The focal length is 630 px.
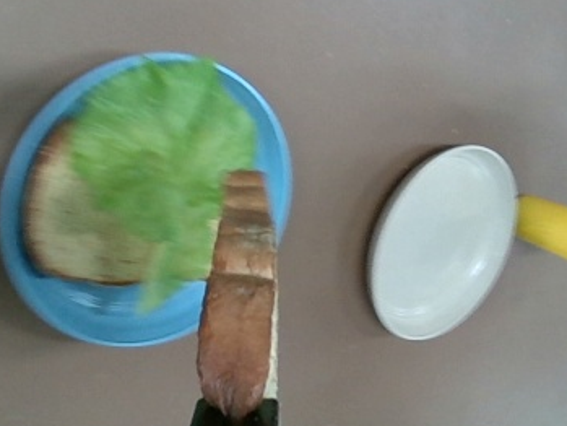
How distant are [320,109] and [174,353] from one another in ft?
0.724

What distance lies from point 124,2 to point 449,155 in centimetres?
32.3

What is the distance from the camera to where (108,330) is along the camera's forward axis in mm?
427

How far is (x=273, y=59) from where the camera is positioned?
1.493ft

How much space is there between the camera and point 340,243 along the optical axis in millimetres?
556

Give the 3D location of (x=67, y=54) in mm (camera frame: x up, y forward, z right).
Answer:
(94, 369, -129)

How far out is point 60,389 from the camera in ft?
1.438

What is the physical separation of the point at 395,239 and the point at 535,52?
24.3cm

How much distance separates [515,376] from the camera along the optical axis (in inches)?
32.58

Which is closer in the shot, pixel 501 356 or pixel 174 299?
pixel 174 299

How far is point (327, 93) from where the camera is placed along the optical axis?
493mm

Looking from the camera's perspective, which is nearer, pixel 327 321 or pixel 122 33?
pixel 122 33

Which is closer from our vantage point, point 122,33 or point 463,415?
point 122,33

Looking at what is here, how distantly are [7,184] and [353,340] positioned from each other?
1.185ft

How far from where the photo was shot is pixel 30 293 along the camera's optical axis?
0.382 m

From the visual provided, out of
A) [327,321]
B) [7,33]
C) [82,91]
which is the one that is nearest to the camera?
[7,33]

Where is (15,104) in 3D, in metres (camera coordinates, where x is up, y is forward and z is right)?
(0.063, 0.362, -0.156)

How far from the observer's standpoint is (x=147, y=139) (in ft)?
1.300

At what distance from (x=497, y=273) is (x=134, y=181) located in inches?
17.18

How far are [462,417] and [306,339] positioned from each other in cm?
31.8

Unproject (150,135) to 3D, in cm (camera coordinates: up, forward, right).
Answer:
(4.9, 39.8, -8.5)

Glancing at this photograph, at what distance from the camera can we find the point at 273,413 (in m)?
0.154

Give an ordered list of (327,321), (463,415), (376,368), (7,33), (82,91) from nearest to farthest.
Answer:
(7,33) < (82,91) < (327,321) < (376,368) < (463,415)
